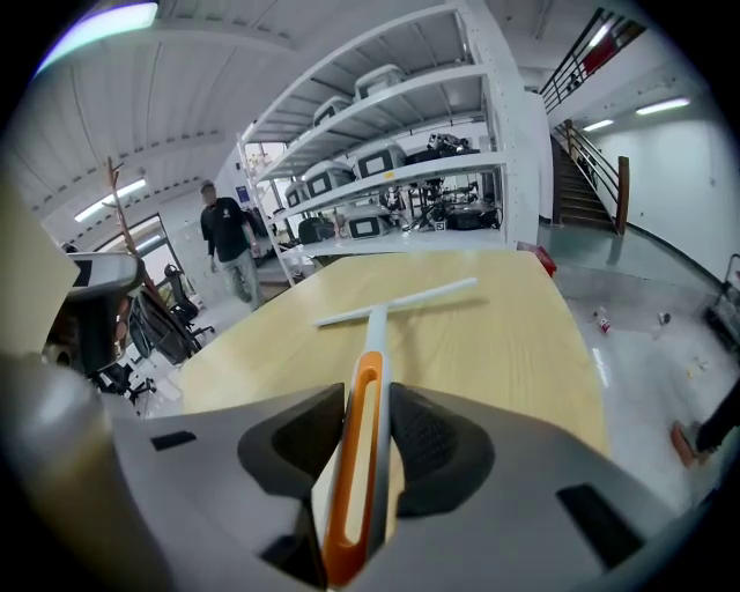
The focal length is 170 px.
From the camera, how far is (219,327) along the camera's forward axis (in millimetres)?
2127

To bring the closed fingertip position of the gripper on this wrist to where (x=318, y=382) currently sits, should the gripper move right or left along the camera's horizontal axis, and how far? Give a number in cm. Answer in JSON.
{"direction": "left", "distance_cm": 4.8}

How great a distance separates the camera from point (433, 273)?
0.34 m

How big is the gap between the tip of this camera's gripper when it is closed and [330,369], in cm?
10.1

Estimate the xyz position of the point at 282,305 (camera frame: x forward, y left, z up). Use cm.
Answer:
(39.7, 20.4, -1.9)

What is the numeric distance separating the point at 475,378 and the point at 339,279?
0.38m

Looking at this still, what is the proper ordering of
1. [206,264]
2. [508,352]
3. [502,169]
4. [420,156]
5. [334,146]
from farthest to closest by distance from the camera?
1. [206,264]
2. [334,146]
3. [420,156]
4. [502,169]
5. [508,352]

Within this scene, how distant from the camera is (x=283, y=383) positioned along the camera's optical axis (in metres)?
0.19

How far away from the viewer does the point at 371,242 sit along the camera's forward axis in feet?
3.99

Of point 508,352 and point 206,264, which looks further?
point 206,264

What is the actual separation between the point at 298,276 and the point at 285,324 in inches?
96.34

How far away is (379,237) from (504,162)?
91.0cm

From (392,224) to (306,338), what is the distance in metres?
1.33

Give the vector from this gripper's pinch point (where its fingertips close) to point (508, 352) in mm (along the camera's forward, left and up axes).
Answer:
(41, -153, -3)

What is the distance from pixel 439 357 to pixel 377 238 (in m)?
1.20

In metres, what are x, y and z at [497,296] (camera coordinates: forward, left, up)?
(0.228, -0.197, 0.002)

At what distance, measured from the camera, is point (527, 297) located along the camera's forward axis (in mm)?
204

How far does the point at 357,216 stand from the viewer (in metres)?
1.25

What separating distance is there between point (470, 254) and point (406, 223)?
1.09 meters

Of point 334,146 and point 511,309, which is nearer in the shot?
point 511,309

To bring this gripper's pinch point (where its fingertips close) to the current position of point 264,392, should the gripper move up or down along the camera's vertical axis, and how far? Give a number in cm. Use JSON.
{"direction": "down", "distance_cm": 6.4}

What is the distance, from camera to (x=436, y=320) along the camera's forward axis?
0.727 ft

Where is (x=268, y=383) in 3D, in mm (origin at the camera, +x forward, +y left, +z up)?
(194, 127, -110)

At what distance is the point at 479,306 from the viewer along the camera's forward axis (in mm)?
221

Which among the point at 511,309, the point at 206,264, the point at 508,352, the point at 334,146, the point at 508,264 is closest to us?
the point at 508,352

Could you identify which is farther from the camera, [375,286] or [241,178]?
[241,178]

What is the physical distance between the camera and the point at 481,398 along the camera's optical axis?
12.0 cm
